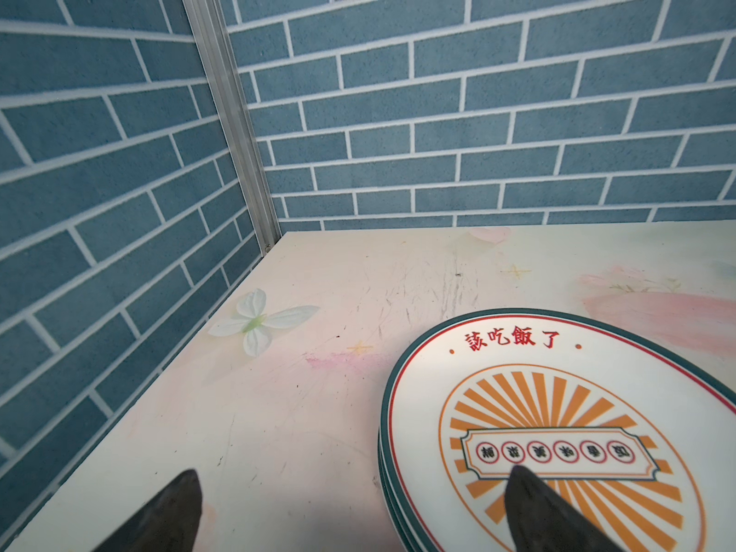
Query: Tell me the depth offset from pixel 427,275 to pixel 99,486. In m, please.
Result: about -0.173 metres
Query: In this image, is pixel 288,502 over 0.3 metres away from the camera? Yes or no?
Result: no
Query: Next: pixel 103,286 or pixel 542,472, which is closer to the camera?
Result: pixel 542,472
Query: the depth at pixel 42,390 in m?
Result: about 0.230 metres
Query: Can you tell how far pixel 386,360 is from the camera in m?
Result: about 0.265 metres
